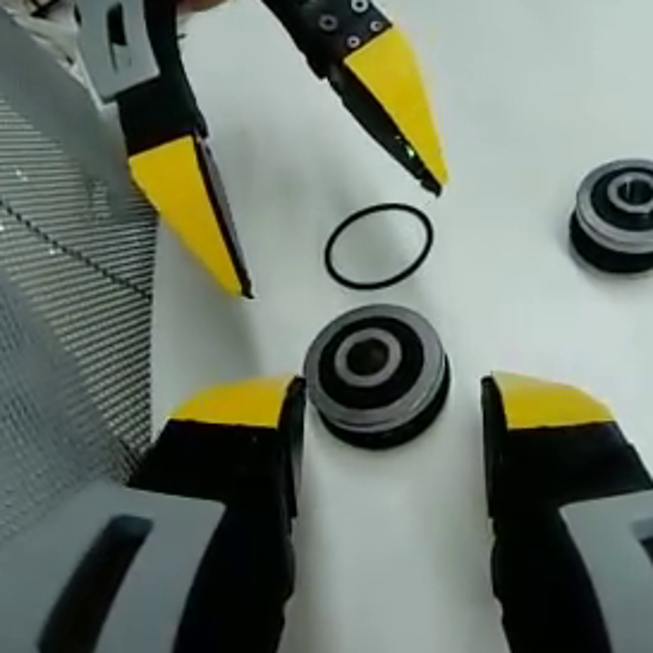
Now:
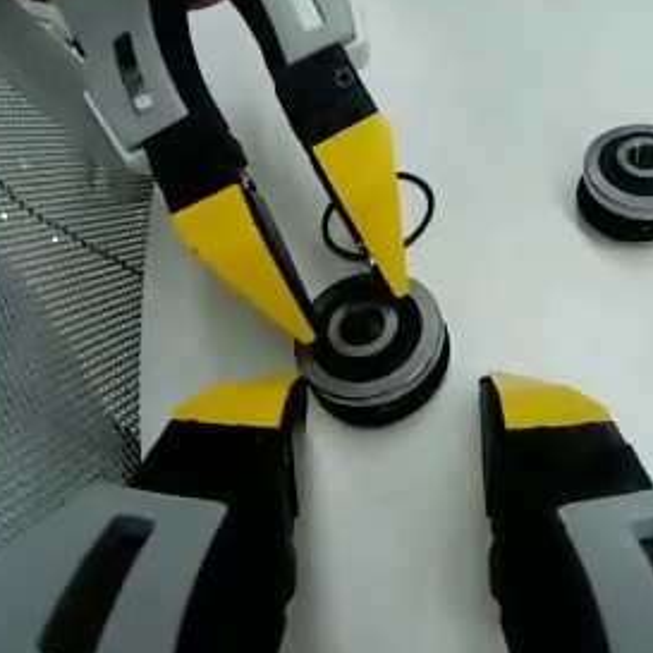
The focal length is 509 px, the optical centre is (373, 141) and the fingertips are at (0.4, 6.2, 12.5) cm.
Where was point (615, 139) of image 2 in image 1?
[606, 175]
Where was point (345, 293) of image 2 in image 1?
[352, 325]
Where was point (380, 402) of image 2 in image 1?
[383, 428]
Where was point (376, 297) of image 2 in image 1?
[381, 328]
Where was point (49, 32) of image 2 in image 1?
[48, 50]
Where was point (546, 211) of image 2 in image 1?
[540, 242]
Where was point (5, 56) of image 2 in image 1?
[6, 75]
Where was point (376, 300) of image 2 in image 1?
[381, 331]
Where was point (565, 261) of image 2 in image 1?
[559, 291]
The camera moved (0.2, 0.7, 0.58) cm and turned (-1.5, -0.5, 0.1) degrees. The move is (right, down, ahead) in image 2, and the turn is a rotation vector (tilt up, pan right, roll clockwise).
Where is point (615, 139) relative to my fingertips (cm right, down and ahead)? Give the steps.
In image 1: (606, 175)
Lens distortion: too large to triangulate
Depth by eye ≈ 15.7 cm
Right of the camera ≈ 8.1 cm
Down from the camera ≈ -0.1 cm
From the fingertips = (right, down, depth) − fingertips = (8.1, -0.1, 15.7) − (0.4, 6.2, 12.5) = (7.7, -6.3, 3.2) cm
Would closing now pinch that exact spot? no
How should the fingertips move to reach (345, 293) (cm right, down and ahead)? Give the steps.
In image 1: (352, 325)
Lens distortion: too large to triangulate
Depth by eye ≈ 13.6 cm
Right of the camera = (x − centre x) × depth ÷ focal length = (345 − 373) × 13.6 ÷ 509 = -0.7 cm
Down from the camera = (y − centre y) × depth ÷ focal length = (293 − 141) × 13.6 ÷ 509 = 4.1 cm
From the fingertips = (right, down, depth) − fingertips = (-0.7, 4.1, 13.6) − (0.4, 6.2, 12.5) = (-1.1, -2.1, 1.1) cm
Would closing now pinch that exact spot? no
